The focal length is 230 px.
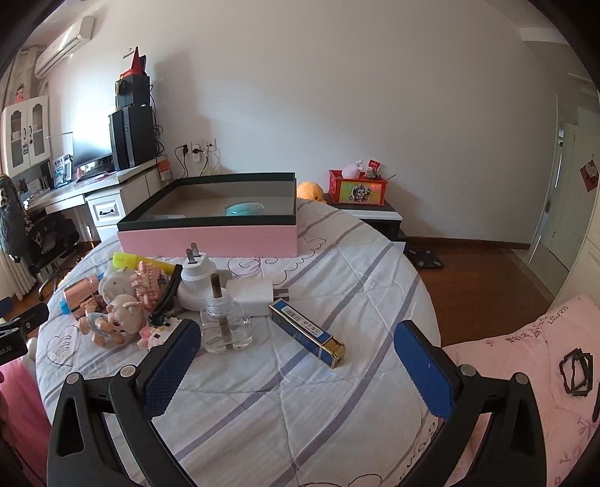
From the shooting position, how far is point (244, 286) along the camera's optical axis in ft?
0.760

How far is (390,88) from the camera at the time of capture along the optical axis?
3.686 feet

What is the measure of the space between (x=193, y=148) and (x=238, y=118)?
1.181ft

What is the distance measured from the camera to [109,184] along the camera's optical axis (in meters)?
0.852

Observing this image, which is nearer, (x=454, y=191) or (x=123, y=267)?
(x=123, y=267)

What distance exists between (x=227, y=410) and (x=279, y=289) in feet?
0.461

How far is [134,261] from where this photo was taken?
0.219 meters

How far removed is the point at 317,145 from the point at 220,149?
623 millimetres

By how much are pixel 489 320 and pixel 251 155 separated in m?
1.890

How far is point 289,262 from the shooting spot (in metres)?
0.298

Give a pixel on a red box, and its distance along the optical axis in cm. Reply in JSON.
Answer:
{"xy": [358, 187], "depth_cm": 129.1}

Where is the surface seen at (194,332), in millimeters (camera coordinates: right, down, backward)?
(-49, 37, -100)

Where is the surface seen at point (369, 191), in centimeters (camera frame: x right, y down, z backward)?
(44.5, -38.8, -130.2)

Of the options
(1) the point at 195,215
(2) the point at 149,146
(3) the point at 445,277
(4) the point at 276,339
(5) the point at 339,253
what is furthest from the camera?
(3) the point at 445,277

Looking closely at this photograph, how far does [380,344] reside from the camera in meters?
0.189

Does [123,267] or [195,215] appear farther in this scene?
[195,215]

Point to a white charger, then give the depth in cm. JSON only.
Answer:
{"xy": [250, 292], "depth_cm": 22.3}

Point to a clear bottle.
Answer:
[224, 326]

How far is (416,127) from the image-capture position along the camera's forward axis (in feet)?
4.124

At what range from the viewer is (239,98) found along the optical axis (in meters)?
1.150
